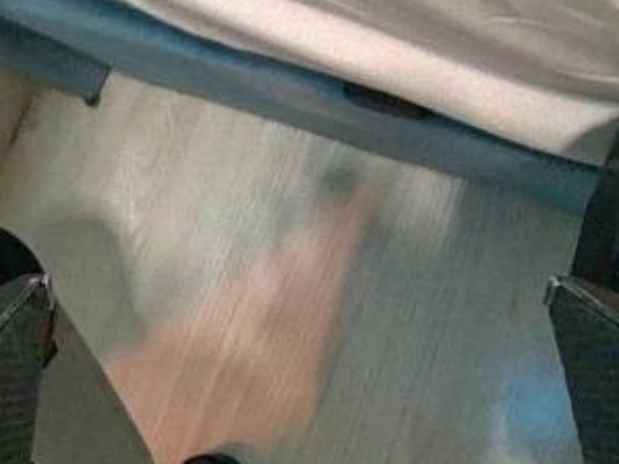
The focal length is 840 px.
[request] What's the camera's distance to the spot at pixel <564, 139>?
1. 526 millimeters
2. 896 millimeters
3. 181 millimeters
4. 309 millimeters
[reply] 4
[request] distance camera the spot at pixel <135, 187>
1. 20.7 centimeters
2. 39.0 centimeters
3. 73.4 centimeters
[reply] 3
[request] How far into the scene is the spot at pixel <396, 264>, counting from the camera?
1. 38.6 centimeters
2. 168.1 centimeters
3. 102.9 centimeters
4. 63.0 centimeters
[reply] 4
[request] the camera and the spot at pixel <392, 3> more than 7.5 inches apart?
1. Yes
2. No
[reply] 1
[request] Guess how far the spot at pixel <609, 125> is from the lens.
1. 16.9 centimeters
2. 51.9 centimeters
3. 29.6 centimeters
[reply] 3
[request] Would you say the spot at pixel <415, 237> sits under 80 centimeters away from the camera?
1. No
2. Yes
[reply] 2
